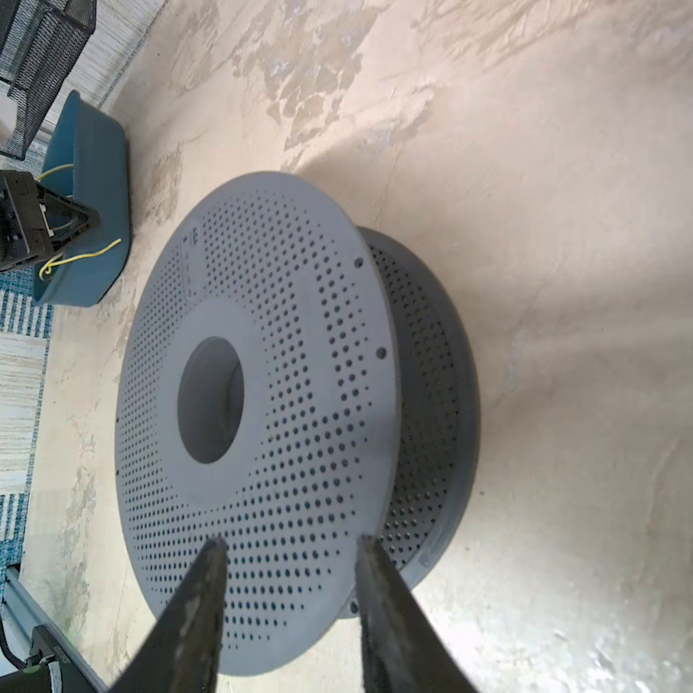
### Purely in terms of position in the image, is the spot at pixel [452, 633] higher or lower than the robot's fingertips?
Lower.

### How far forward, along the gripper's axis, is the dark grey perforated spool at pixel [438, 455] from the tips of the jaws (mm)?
65 millimeters.

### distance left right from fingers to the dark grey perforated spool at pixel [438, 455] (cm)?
Right: 6.4 centimeters.

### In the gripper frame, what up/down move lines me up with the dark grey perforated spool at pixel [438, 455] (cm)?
Down: 2.7 centimeters.

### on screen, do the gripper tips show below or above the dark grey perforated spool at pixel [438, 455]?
Below.

